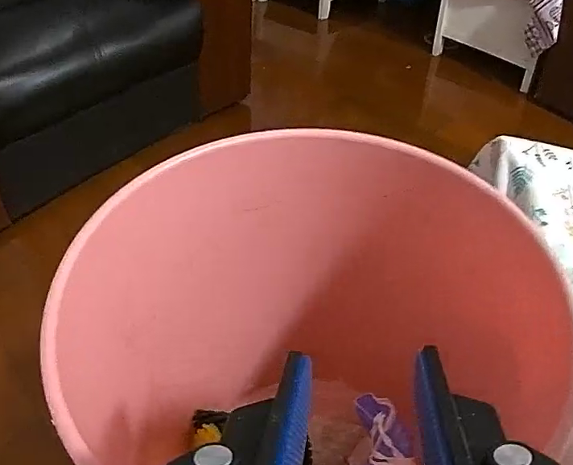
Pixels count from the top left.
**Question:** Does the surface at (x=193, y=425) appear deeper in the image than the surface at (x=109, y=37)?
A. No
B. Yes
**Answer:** A

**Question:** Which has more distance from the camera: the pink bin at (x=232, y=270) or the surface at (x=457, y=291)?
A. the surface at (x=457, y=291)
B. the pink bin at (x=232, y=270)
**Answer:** B

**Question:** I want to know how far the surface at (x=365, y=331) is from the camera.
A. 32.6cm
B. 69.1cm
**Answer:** A

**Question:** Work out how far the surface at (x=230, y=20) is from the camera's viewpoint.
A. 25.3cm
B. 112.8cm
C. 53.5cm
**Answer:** B

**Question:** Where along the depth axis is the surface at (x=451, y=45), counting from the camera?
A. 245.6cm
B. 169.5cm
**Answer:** B

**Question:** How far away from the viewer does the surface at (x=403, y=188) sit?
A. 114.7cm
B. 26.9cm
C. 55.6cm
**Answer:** B

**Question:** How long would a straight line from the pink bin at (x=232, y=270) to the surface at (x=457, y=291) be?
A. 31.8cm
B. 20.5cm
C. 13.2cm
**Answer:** C

